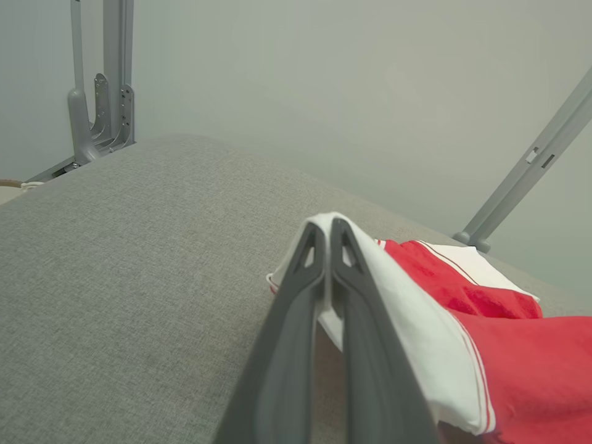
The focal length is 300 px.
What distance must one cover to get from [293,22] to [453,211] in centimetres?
52.0

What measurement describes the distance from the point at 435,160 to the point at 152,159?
0.524 m

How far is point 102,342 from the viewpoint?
0.201 m

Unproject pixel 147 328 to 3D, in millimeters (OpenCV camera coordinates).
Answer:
(-103, 74, 215)

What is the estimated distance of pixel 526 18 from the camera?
414 mm

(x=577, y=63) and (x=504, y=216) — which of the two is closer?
(x=577, y=63)

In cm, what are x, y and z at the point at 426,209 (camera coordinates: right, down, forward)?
(30.7, -3.0, 68.3)

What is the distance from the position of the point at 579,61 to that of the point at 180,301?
0.660m

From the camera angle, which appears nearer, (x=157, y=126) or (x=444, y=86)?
(x=444, y=86)

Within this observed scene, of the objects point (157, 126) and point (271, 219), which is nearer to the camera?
point (271, 219)

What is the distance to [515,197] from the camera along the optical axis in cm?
60.1

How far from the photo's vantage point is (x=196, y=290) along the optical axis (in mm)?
246

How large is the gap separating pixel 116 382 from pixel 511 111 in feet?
2.171

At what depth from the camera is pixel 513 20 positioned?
1.376 feet

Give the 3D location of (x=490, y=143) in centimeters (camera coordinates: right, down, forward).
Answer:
(38.0, -15.4, 54.9)

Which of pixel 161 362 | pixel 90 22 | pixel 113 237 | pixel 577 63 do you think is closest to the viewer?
pixel 161 362

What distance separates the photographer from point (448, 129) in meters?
0.557

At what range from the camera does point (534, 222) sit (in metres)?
0.624

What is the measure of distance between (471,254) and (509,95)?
31.0 cm

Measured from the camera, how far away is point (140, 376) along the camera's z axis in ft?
0.634

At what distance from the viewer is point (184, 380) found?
19.8 centimetres

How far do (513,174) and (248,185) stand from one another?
0.544m

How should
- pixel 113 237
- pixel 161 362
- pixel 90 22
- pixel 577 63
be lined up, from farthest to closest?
1. pixel 90 22
2. pixel 577 63
3. pixel 113 237
4. pixel 161 362
